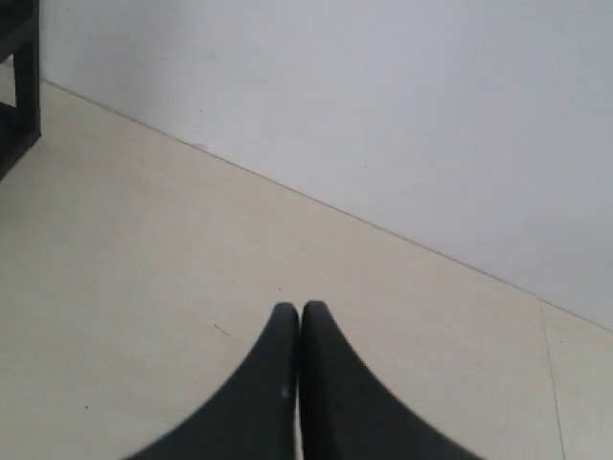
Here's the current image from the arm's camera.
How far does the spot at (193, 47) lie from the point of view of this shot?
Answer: About 528 mm from the camera.
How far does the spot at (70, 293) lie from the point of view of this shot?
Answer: About 494 mm from the camera.
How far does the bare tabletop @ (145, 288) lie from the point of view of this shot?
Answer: About 526 mm from the camera.
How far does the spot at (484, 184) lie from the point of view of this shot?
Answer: About 609 mm from the camera.
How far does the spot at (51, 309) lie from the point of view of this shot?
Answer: About 478 mm from the camera.
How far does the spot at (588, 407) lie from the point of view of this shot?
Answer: About 664 mm from the camera.
